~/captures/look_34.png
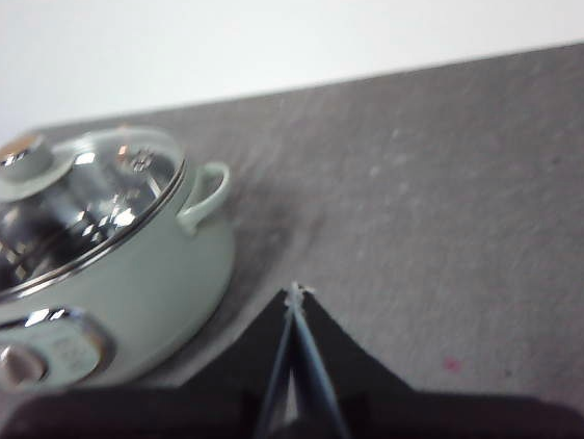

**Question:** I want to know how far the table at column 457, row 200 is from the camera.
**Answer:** The table at column 457, row 200 sits about 18.3 in away.

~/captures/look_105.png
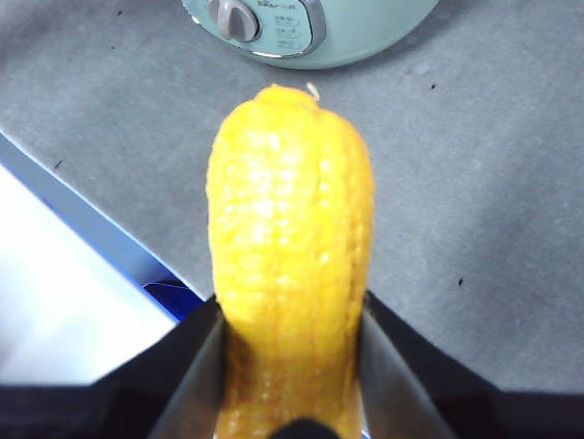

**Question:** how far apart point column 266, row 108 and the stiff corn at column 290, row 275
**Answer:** Just about 1.5 in.

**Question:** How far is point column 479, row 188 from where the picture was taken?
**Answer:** 14.6 in.

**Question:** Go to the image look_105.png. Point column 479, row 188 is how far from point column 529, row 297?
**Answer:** Somewhere around 3.5 in.

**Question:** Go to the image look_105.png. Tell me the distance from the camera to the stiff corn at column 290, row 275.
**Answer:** Close to 4.1 in.

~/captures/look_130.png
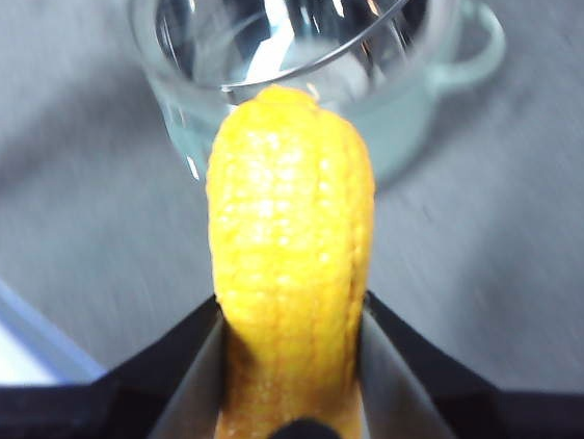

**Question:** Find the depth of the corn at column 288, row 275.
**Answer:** Approximately 4.0 in.

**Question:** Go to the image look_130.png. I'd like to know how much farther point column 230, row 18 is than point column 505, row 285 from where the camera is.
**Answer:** About 2.3 in further away.

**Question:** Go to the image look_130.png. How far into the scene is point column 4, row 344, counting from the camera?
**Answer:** Roughly 15.6 in.

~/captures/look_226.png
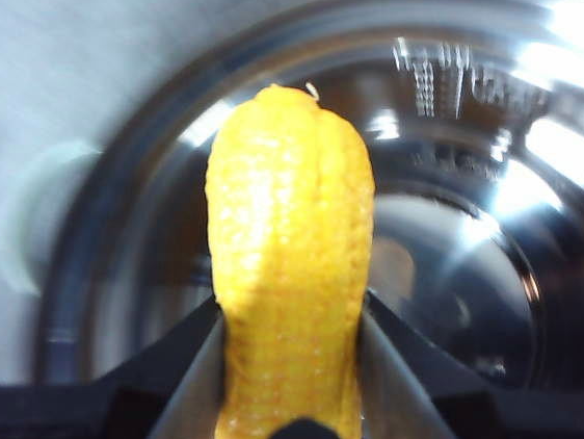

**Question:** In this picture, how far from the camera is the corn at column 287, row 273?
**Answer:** I'd say 4.0 in.

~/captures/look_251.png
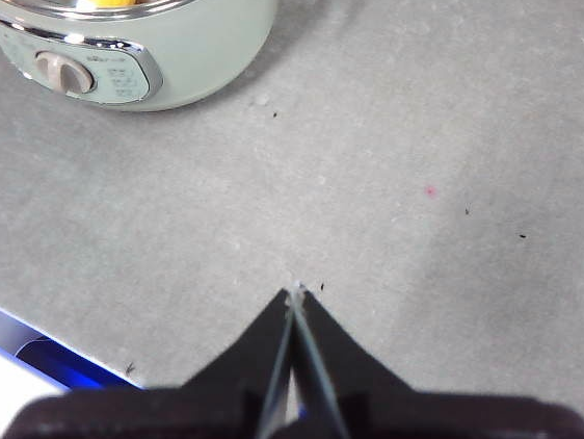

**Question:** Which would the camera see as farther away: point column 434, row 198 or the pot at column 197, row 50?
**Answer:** Point column 434, row 198 is more distant.

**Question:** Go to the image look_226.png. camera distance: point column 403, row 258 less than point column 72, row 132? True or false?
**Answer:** True.

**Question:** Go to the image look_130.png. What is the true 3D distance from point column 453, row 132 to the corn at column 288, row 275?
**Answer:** They're about 14.7 in apart.

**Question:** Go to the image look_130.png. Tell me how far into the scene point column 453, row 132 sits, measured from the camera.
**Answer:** Point column 453, row 132 sits about 17.0 in away.

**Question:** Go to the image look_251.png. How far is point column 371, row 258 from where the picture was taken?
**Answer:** Estimated at 15.9 in.

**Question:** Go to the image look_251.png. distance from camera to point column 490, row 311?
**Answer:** It's 15.6 in away.

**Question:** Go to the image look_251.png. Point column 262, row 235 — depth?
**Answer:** Approximately 15.9 in.

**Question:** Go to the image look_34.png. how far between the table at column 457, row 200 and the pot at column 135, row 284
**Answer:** roughly 12.2 in

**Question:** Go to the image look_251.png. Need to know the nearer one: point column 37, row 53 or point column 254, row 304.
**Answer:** The nearer one is point column 37, row 53.

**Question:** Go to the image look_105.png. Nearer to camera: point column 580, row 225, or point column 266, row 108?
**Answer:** Point column 266, row 108.

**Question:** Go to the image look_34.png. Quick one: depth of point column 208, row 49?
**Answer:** It's about 31.7 in away.

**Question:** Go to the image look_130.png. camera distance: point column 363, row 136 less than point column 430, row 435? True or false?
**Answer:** False.

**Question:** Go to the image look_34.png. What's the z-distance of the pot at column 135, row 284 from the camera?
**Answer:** Roughly 13.8 in.

